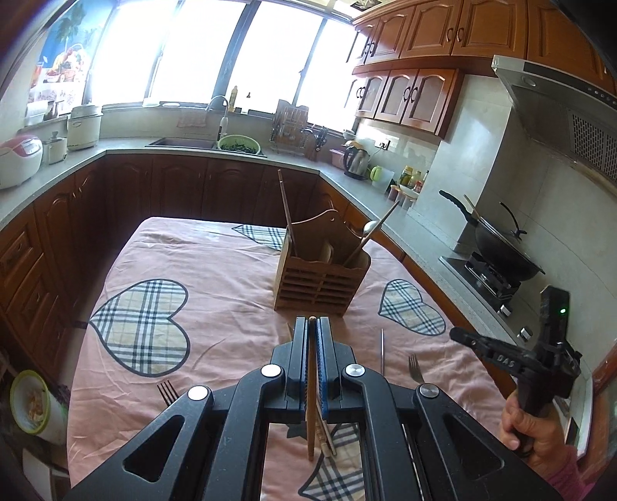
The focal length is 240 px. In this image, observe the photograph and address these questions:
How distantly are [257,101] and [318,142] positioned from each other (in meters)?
0.77

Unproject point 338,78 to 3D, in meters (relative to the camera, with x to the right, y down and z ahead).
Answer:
(0.303, -1.920, 1.987)

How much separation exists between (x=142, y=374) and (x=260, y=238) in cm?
50.2

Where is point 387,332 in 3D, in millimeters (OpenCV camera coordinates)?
(168, 148, 494)

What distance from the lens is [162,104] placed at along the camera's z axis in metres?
1.59

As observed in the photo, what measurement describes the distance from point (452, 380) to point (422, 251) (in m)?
0.53

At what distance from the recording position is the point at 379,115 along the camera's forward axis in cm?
158.3

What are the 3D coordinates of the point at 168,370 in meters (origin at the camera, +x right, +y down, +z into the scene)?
(-0.211, 0.161, 0.295)

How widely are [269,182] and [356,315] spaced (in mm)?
1355

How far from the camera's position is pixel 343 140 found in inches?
85.15

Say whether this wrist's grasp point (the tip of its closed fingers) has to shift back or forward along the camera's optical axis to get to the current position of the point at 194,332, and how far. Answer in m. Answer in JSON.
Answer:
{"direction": "forward", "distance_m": 0.243}

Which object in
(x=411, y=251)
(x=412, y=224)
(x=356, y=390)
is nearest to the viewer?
(x=356, y=390)

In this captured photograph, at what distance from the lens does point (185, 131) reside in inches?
71.04

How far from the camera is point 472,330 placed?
0.54m

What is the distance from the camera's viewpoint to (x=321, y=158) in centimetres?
215.3

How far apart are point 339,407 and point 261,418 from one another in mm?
24

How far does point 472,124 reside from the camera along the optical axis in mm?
873

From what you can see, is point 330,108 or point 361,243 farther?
point 330,108

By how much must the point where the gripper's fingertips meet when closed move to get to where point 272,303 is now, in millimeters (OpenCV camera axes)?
(-76, 48, 361)

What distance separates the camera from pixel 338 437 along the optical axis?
27.9cm

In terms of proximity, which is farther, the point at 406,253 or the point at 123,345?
the point at 406,253

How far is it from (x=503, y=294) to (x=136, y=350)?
104.6 centimetres

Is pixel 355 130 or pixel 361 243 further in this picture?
pixel 355 130

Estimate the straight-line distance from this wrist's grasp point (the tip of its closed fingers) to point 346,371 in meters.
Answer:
0.05

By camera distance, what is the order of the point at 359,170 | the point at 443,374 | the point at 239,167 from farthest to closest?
the point at 359,170
the point at 239,167
the point at 443,374

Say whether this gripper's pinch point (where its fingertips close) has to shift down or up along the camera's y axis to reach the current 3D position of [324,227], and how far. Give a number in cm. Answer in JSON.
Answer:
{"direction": "up", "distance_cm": 10.3}

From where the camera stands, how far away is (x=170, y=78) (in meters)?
1.54
